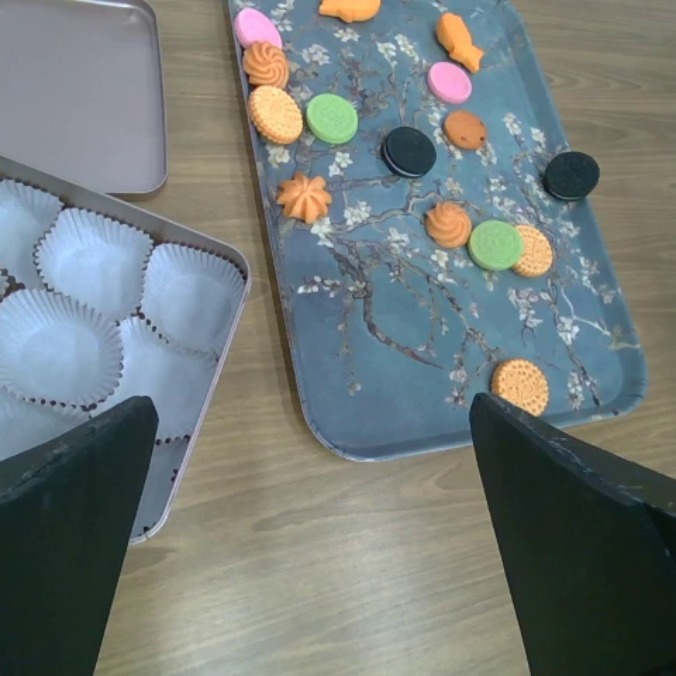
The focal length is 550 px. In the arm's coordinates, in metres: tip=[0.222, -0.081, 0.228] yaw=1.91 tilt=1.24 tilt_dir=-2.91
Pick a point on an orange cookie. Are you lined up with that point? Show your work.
Orange cookie: at (520, 383)
Going straight down, the gripper lands at: (217, 482)
Gap right in the image: about 0.228 m
Gap up in the image: about 0.078 m
Image right, in the arm's axes = (cos(yaw), sin(yaw)) = (cos(1.91), sin(1.91)) = (-0.333, 0.943)
Image up, in the arm's axes = (-sin(yaw), cos(yaw)) = (-0.943, -0.333)
Move = gap right * image right + gap up * image up = 0.228 * (-0.333, 0.943) + 0.078 * (-0.943, -0.333) = (-0.149, 0.189) m
New position = tip + move = (0.222, -0.081) + (-0.149, 0.189) = (0.073, 0.108) m
Distance to move = sqrt((-0.149)^2 + 0.189^2) = 0.241 m
Lined up (within 0.02 m)? 0.241 >= 0.02, so no
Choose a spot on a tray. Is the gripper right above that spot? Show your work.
Tray: at (402, 330)
Going straight down, the gripper lands at: (217, 482)
Gap right in the image: about 0.134 m
Gap up in the image: about 0.116 m
Image right, in the arm's axes = (cos(yaw), sin(yaw)) = (cos(1.91), sin(1.91)) = (-0.333, 0.943)
Image up, in the arm's axes = (-sin(yaw), cos(yaw)) = (-0.943, -0.333)
Move = gap right * image right + gap up * image up = 0.134 * (-0.333, 0.943) + 0.116 * (-0.943, -0.333) = (-0.154, 0.088) m
New position = tip + move = (0.222, -0.081) + (-0.154, 0.088) = (0.068, 0.007) m
Distance to move = sqrt((-0.154)^2 + 0.088^2) = 0.177 m
Lined up (within 0.02 m)? 0.177 >= 0.02, so no
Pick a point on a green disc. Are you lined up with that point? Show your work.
Green disc: at (333, 120)
Going straight down, the gripper lands at: (217, 482)
Gap right in the image: about 0.077 m
Gap up in the image: about 0.289 m
Image right, in the arm's axes = (cos(yaw), sin(yaw)) = (cos(1.91), sin(1.91)) = (-0.333, 0.943)
Image up, in the arm's axes = (-sin(yaw), cos(yaw)) = (-0.943, -0.333)
Move = gap right * image right + gap up * image up = 0.077 * (-0.333, 0.943) + 0.289 * (-0.943, -0.333) = (-0.298, -0.024) m
New position = tip + move = (0.222, -0.081) + (-0.298, -0.024) = (-0.076, -0.105) m
Distance to move = sqrt((-0.298)^2 + (-0.024)^2) = 0.299 m
Lined up (within 0.02 m)? 0.299 >= 0.02, so no
